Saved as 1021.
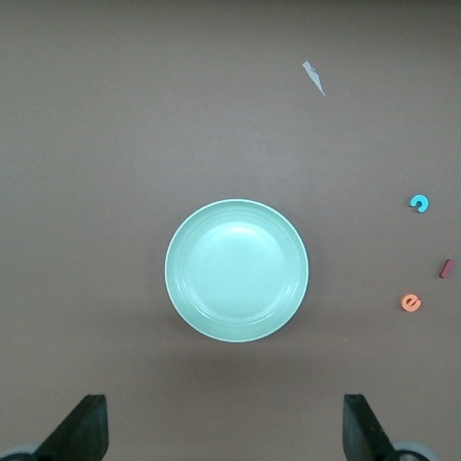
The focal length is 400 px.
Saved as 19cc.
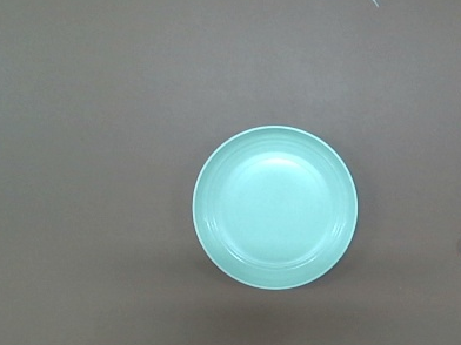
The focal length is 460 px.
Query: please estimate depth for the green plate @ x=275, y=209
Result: 562 mm
